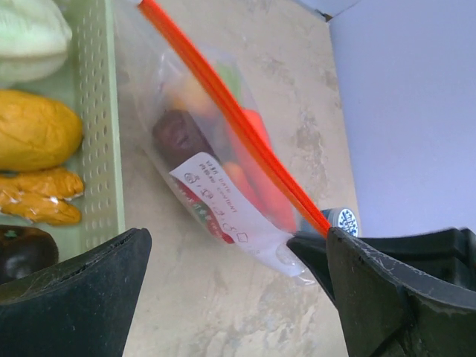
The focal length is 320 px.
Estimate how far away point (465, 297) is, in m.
0.071
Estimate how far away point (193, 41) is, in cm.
44.0
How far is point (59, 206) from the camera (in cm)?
27.2
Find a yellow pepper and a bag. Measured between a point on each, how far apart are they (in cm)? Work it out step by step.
Yellow pepper: at (11, 130), depth ≈ 22.9 cm
Bag: at (212, 160), depth ≈ 24.1 cm
Offset in the image plane ≈ 14.6 cm
Depth offset = 24.1 - 22.9 = 1.2 cm
Distance = √(offset in the image plane² + depth offset²) = √(14.6² + 1.2²) = 14.6 cm
